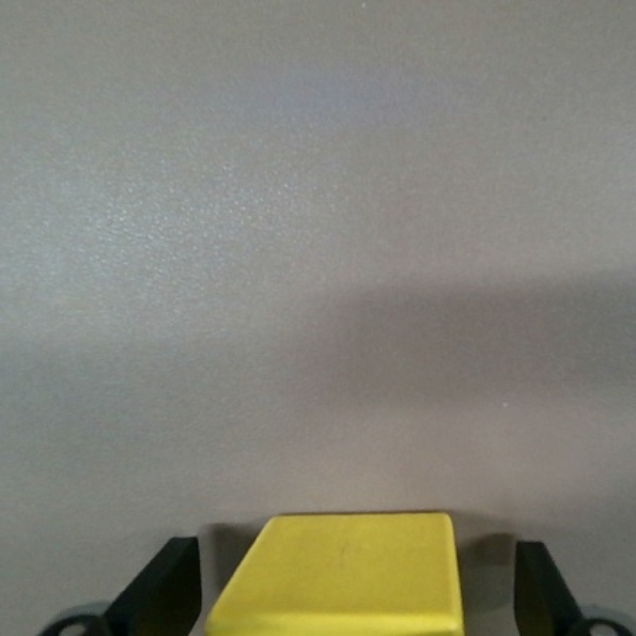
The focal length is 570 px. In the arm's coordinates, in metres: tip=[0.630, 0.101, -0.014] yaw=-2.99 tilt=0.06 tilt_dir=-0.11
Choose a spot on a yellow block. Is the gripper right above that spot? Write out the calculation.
Yellow block: pixel (344, 604)
Going straight down, the gripper lands at: (363, 557)
Error right in the picture ≈ 0.003 m
Error up in the picture ≈ 0.017 m (measured in the arm's xy plane; from this camera angle, the point appears below the landing spot)
Picture right, in the arm's axes = (cos(yaw), sin(yaw)) = (cos(-2.99), sin(-2.99)) = (-0.989, -0.151)
Picture up, in the arm's axes = (-sin(yaw), cos(yaw)) = (0.151, -0.989)
Move = error right × picture right + error up × picture up = 0.003 × (-0.989, -0.151) + 0.017 × (0.151, -0.989) = (0.000, -0.017) m
Goal = tip + move = (0.630, 0.101) + (0.000, -0.017) = (0.630, 0.084) m
Distance to move = √(0.000² + (-0.017)²) = 0.017 m
Lined up (within 0.02 m)? 0.017 < 0.02, so yes
